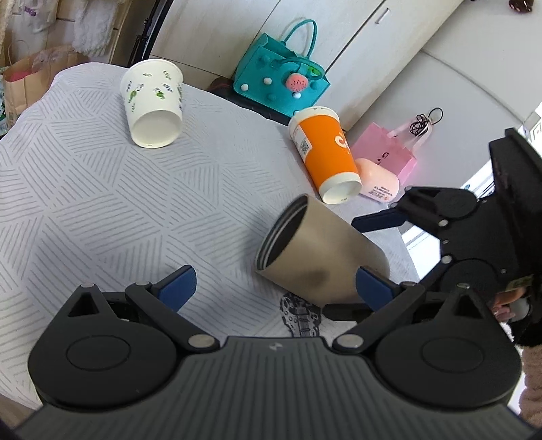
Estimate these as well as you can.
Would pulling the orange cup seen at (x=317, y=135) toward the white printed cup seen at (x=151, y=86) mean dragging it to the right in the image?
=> No
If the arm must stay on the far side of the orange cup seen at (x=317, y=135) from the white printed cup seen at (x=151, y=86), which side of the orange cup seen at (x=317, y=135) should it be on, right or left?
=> Right
